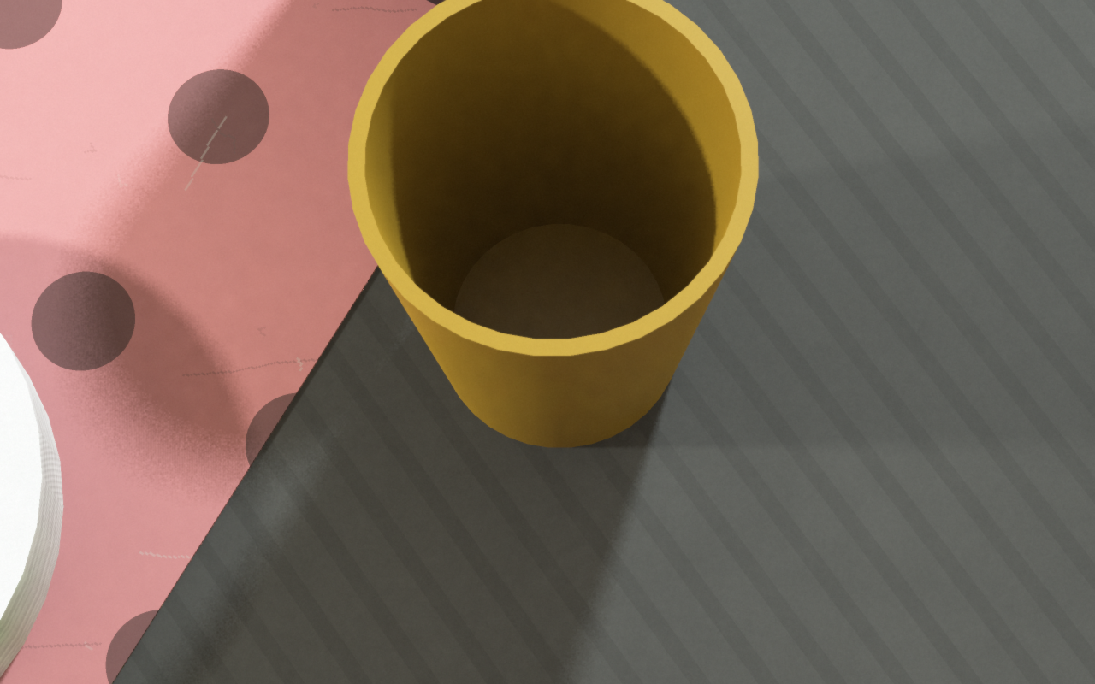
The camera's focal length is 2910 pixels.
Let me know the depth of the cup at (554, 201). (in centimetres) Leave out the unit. 59.2
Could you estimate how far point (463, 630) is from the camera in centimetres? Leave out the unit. 58.1
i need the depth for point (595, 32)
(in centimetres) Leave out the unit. 52.7
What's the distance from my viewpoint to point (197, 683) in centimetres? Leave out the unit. 57.8
